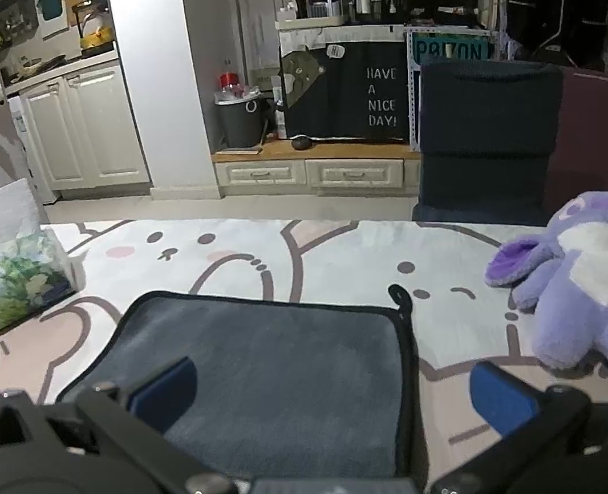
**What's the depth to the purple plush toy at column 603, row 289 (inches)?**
11.7 inches

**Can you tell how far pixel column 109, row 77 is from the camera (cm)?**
205.7 centimetres

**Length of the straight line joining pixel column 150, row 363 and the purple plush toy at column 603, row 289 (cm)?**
41.3 centimetres

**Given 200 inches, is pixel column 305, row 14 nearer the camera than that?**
yes

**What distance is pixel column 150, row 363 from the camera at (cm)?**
36.8 centimetres

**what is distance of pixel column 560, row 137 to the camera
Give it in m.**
1.466 metres

